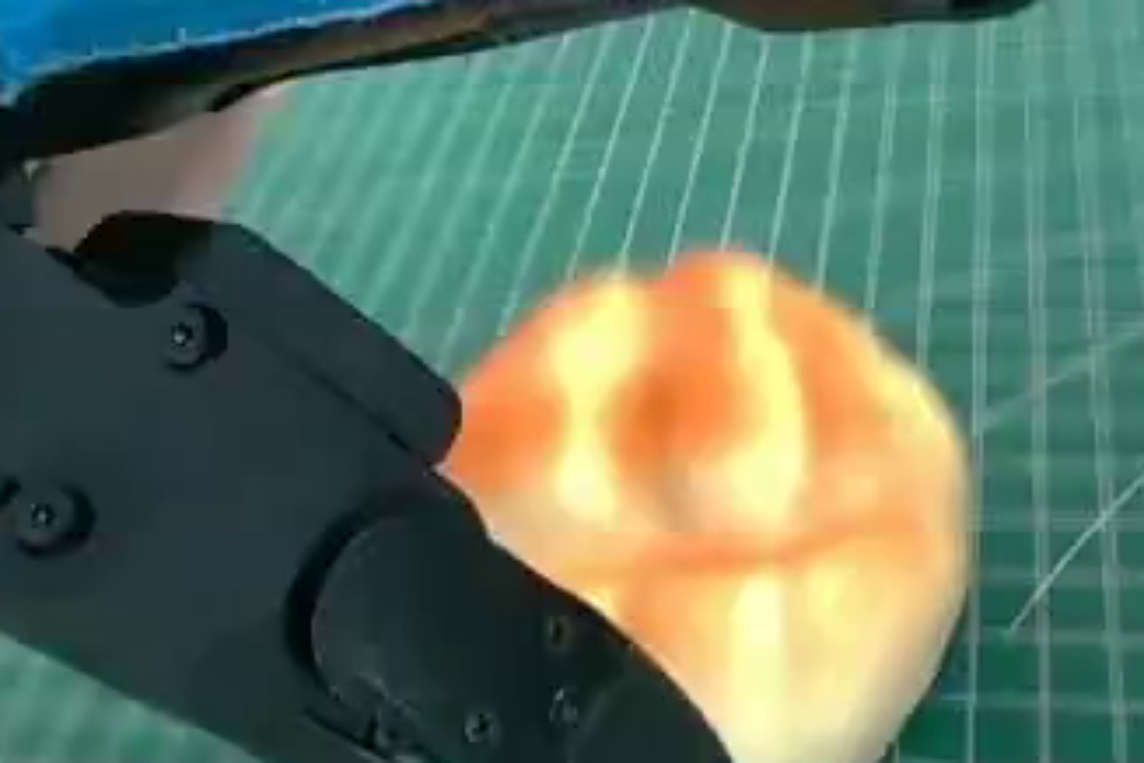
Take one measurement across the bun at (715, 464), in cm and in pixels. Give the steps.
Physical span ≈ 7.1 cm
Endpoints: (571, 284), (911, 710)
Span in the image = √((911 − 571)² + (710 − 284)²) = 545 px
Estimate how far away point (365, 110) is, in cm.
30.8
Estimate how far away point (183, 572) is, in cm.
8.0
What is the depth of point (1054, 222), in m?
0.244
